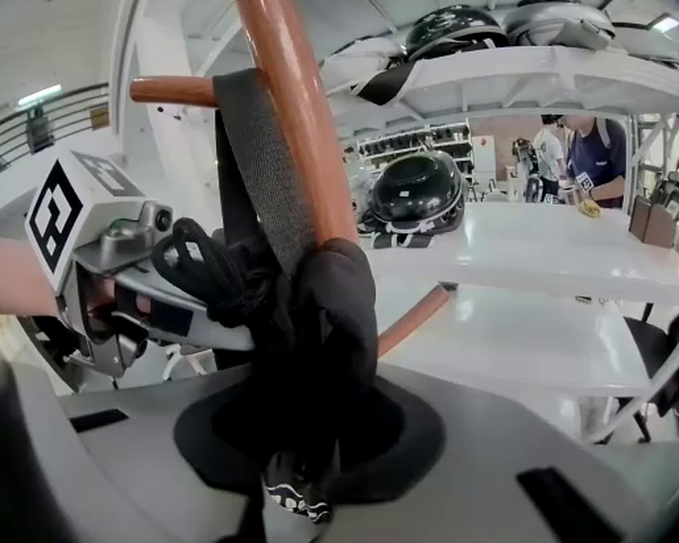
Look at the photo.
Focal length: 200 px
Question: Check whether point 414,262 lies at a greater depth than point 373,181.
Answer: No.

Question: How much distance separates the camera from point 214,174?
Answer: 78.9 centimetres.

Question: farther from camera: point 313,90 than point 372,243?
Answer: No.

